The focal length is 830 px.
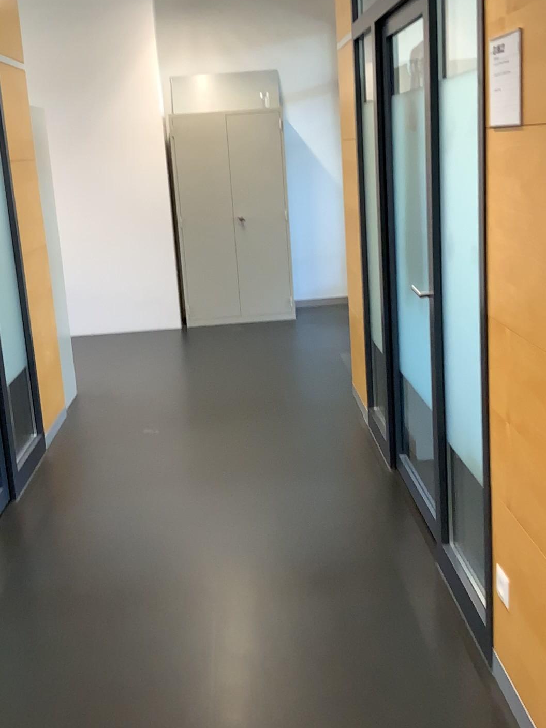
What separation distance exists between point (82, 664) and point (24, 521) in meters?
1.17

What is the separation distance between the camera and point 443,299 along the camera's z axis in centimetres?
286

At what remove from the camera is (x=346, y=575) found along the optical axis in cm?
308

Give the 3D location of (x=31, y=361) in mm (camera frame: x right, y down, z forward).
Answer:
(-1298, -12, 4452)

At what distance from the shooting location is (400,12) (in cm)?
293

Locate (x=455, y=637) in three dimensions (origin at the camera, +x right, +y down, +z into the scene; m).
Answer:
(0.57, 0.86, 2.68)

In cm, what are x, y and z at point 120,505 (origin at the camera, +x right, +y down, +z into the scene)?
(-68, 63, 377)

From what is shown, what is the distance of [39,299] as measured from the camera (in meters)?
4.60

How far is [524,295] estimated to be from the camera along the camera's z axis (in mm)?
1950

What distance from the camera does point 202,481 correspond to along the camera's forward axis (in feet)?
13.1

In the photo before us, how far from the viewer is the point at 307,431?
461 cm

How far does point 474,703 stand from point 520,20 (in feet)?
5.90

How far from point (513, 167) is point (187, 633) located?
180 cm

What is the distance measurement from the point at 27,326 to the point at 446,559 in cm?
245

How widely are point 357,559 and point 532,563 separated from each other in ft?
3.87

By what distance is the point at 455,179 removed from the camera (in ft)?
8.62

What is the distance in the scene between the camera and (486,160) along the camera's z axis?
2128 millimetres

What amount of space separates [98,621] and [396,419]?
171cm
